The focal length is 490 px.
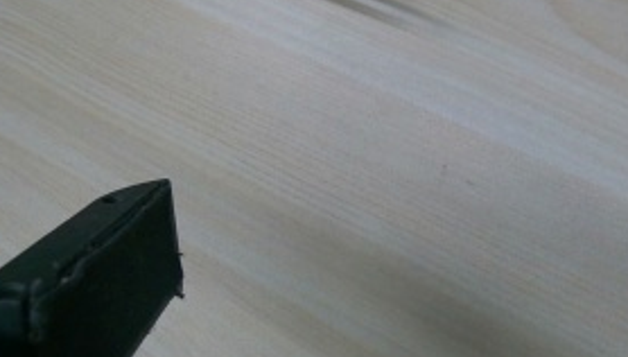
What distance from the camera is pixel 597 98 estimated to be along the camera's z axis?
0.531 feet

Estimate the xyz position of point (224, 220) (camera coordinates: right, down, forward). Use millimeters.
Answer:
(-30, 14, 176)

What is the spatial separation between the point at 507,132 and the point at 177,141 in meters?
0.120

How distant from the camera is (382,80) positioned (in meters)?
0.181

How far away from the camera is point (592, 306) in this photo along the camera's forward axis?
14.3cm

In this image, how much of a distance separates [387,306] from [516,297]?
4.0cm

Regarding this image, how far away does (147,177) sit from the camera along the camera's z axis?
187mm

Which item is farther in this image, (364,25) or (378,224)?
(364,25)

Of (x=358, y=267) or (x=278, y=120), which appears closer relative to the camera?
(x=358, y=267)

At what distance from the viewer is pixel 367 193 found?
169mm

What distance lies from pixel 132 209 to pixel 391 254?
0.324ft

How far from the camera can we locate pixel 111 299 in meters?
0.073

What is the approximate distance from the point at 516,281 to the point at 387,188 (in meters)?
0.051

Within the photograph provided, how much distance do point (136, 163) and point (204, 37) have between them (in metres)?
0.057

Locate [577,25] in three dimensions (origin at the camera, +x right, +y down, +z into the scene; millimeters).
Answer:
(99, -57, 172)

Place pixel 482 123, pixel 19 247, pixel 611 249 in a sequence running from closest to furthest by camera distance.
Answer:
1. pixel 611 249
2. pixel 482 123
3. pixel 19 247

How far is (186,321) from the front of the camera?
0.549 ft

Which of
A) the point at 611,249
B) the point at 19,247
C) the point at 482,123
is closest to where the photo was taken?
the point at 611,249

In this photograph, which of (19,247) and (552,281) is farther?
(19,247)

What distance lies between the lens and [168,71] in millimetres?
201

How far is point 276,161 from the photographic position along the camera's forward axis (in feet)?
0.587

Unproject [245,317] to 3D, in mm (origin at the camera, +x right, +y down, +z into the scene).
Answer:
(-22, 45, 164)
